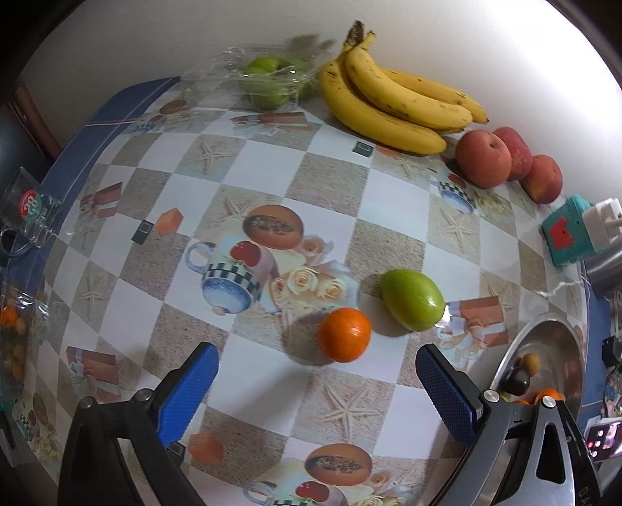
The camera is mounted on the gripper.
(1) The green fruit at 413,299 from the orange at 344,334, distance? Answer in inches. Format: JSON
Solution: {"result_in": 2.1}
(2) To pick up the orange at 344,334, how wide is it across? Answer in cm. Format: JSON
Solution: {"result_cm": 3.3}
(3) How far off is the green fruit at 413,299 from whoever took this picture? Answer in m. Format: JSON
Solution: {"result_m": 0.150}
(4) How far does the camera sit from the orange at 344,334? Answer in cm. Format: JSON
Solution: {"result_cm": 14.2}
